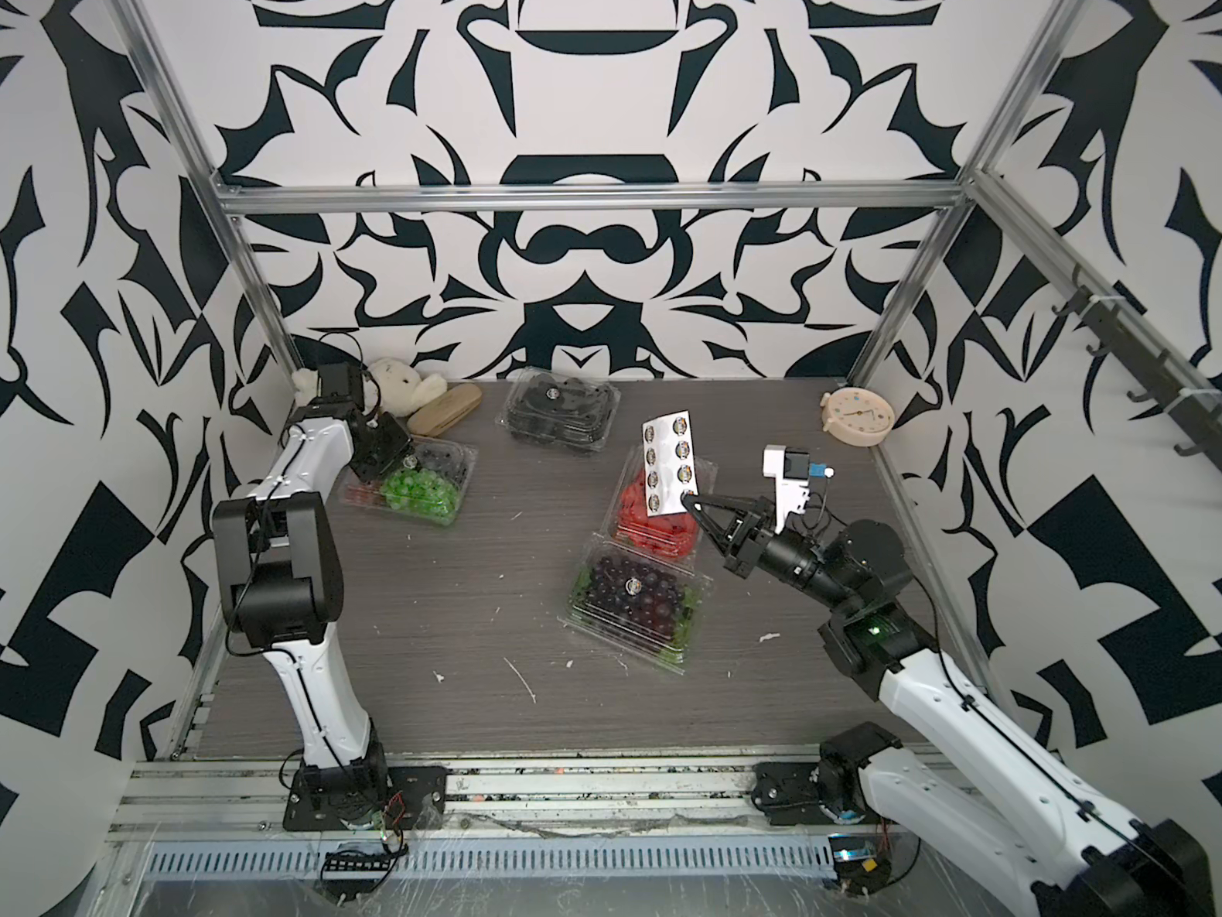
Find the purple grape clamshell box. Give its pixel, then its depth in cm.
(650, 608), 84.2 cm
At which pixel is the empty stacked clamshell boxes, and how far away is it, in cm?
(545, 402), 109.0 cm
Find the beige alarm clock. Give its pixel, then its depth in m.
(851, 415), 1.140 m
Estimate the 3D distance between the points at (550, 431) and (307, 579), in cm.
61.4
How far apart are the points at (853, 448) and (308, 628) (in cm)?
101.2
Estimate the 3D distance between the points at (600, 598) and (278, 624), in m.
0.46
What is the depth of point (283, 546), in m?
0.56
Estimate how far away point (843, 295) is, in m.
1.12
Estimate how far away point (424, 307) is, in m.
1.13
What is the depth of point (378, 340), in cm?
119.0
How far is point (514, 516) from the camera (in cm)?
102.6
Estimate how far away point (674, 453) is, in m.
0.71
